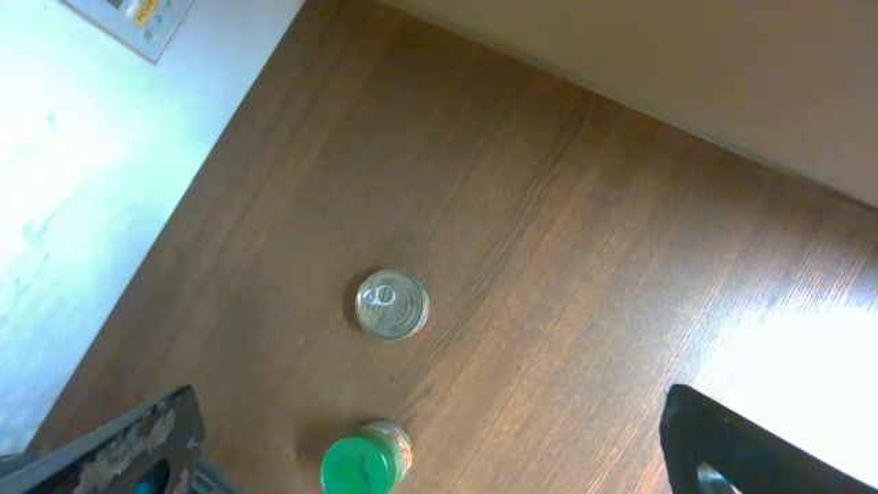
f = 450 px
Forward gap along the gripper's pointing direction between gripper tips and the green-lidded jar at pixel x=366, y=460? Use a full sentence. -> Along the gripper's pointing direction, the green-lidded jar at pixel x=366, y=460 lies ahead of the fingertips by 21.1 cm.
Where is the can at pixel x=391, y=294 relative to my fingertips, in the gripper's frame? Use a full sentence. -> In the gripper frame, the offset from the fingertips to the can at pixel x=391, y=294 is 4.9 cm to the left, 17.4 cm down and 33.9 cm forward.
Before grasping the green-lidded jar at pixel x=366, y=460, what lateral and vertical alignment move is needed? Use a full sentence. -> Aligning the claw with the green-lidded jar at pixel x=366, y=460 in the end effector's frame takes 6.3 cm to the left and 27.1 cm down.
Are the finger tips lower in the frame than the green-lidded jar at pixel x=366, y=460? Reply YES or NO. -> NO.
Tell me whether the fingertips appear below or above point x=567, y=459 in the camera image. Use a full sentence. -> In the camera image, the fingertips are above point x=567, y=459.
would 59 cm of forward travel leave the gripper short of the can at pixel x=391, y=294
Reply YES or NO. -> NO
